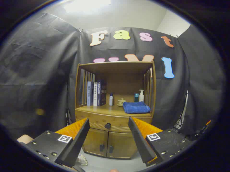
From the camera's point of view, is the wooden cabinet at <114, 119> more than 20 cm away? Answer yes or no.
Yes.
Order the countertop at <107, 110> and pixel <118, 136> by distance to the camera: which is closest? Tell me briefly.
For the countertop at <107, 110> versus pixel <118, 136>, closer to the camera is pixel <118, 136>.
